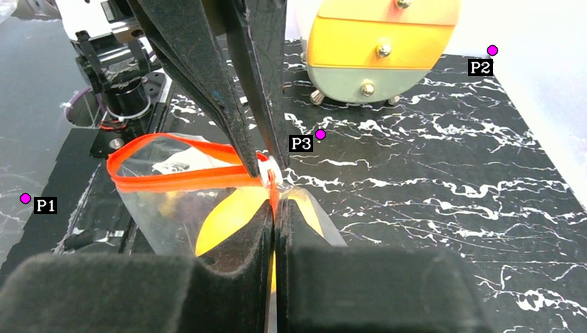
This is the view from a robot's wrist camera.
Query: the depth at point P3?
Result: 52.2 cm
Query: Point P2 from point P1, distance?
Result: 98.9 cm
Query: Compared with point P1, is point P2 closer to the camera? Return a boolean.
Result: false
